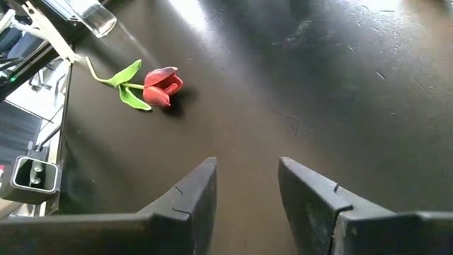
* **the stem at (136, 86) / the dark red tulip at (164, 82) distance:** 58 mm
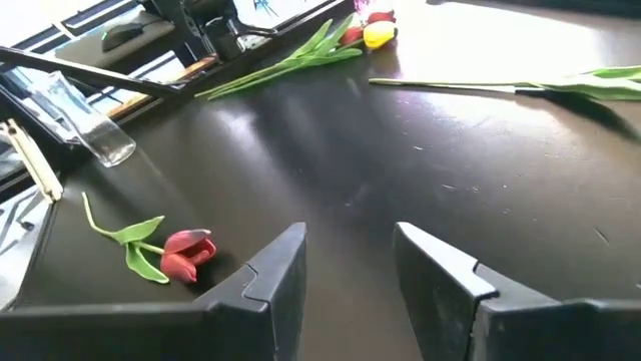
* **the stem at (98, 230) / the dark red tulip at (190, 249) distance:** 187 mm
